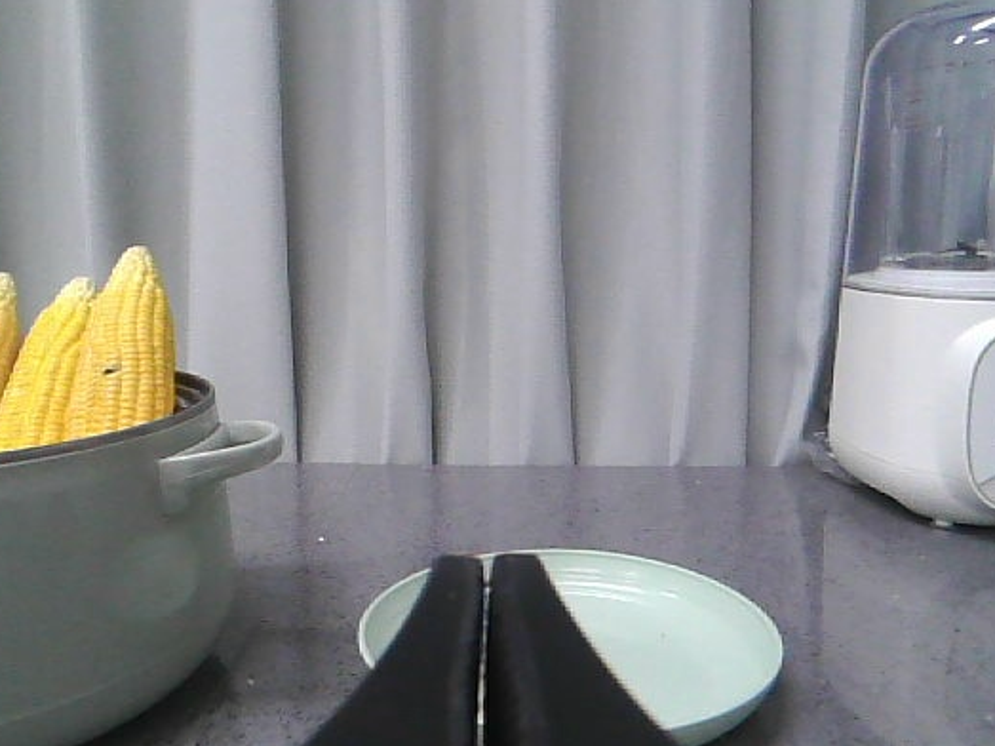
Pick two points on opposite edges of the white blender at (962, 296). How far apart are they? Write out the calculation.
Physical size ≈ 36.2 cm
Opposite edges: (962, 4), (962, 522)
Apparent size = 522 - 4 = 518 px
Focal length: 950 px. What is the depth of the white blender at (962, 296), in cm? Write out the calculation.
Depth = focal length · physical size / apparent size = 950 · 36.2 / 518 = 66.4 cm
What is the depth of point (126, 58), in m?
0.81
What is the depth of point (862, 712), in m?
0.43
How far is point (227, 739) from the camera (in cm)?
40.5
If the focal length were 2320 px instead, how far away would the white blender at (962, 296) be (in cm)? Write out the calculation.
Depth = focal length · physical size / apparent size = 2320 · 36.2 / 518 = 162.1 cm
